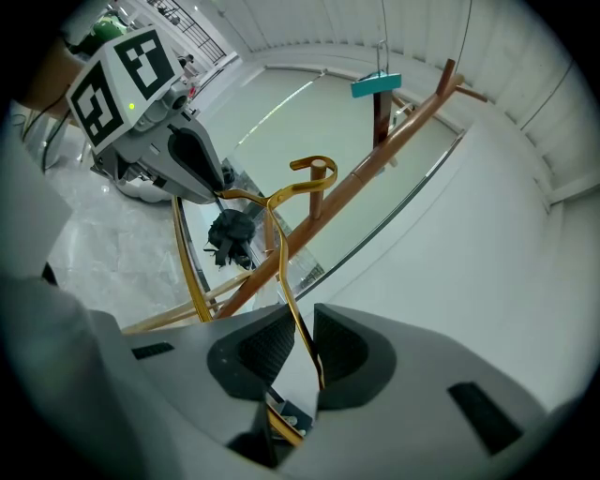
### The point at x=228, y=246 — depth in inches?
approx. 38.4 inches

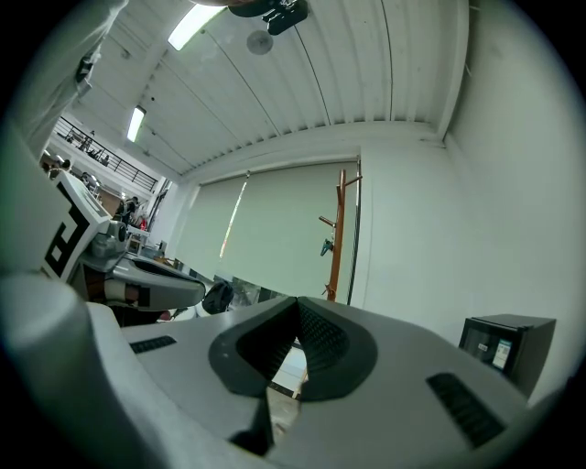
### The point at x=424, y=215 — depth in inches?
approx. 33.8 inches

